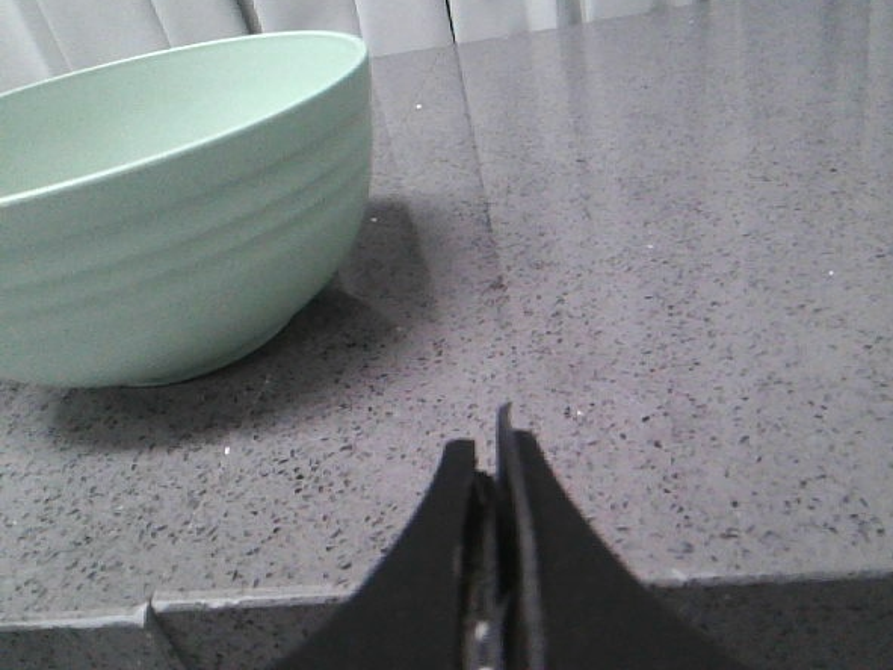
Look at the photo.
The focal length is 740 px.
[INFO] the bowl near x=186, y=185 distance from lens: 208 mm.
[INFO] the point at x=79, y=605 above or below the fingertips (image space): Below.
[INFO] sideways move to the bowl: 85 mm to the left.
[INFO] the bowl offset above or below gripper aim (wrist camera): 25 mm up.
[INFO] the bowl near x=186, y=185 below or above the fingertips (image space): Above.
